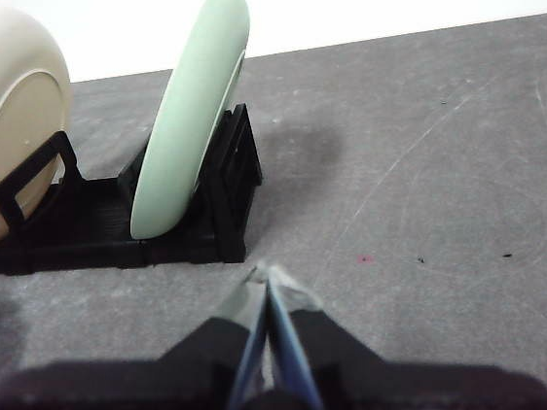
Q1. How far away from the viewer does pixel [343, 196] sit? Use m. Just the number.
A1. 0.372

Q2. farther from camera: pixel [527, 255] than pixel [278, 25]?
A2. no

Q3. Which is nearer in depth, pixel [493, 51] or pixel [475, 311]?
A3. pixel [475, 311]

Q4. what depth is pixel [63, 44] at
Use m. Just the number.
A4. 0.779

